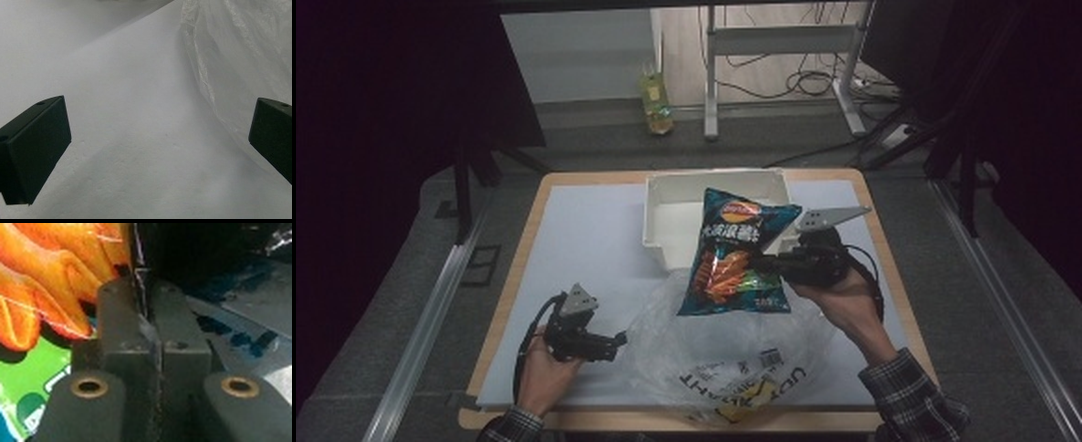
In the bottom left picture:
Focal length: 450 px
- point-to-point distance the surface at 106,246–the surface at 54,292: 1.8cm.
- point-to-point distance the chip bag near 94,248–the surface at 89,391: 5.4cm.
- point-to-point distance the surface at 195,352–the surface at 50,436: 2.9cm.
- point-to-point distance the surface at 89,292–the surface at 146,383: 4.1cm.
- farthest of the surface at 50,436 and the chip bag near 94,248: The chip bag near 94,248.
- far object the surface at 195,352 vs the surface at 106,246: The surface at 106,246.
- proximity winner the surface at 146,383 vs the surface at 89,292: The surface at 146,383.
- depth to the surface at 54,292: 11.5cm.
